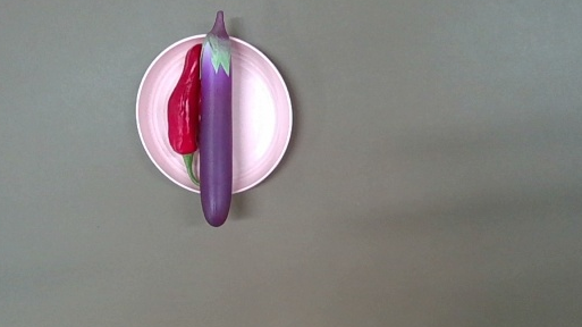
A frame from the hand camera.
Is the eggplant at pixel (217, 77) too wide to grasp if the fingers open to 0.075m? No.
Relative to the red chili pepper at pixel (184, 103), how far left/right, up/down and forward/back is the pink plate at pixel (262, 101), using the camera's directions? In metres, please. Right 0.092m, up 0.012m, forward 0.034m.
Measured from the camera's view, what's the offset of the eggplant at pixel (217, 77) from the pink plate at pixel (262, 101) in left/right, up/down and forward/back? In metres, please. Left 0.048m, up 0.013m, back 0.055m.
